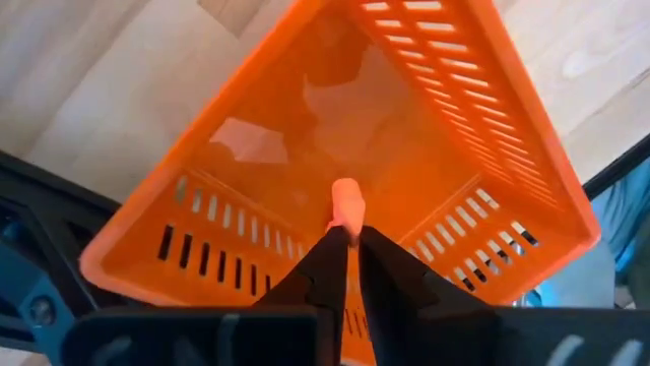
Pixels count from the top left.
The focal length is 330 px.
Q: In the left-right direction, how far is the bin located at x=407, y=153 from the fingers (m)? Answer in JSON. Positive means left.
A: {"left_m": -0.028}
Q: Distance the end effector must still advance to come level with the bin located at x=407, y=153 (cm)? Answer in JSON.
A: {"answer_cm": 5.8}
